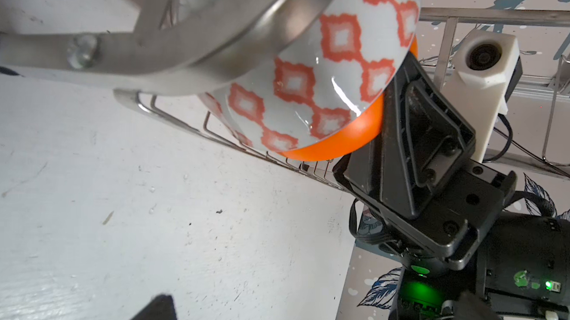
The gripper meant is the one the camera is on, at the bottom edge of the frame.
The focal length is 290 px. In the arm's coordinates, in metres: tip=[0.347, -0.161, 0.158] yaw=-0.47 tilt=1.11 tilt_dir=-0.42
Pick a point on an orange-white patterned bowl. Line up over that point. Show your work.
Orange-white patterned bowl: at (287, 105)
Going straight down, the gripper lands at: (59, 193)
Gap right in the picture ≈ 0.028 m
Gap up in the picture ≈ 0.053 m
Picture right, in the arm's axes = (cos(yaw), sin(yaw)) = (cos(-0.47), sin(-0.47)) = (0.892, -0.453)
Picture up, in the arm's axes = (-sin(yaw), cos(yaw)) = (0.453, 0.892)
Move = gap right × picture right + gap up × picture up = 0.028 × (0.892, -0.453) + 0.053 × (0.453, 0.892) = (0.049, 0.035) m
Goal = tip + move = (0.347, -0.161) + (0.049, 0.035) = (0.396, -0.126) m
Distance to move = √(0.049² + 0.035²) = 0.060 m
Lined up already (within 0.02 m)? 0.060 ≥ 0.02, so no
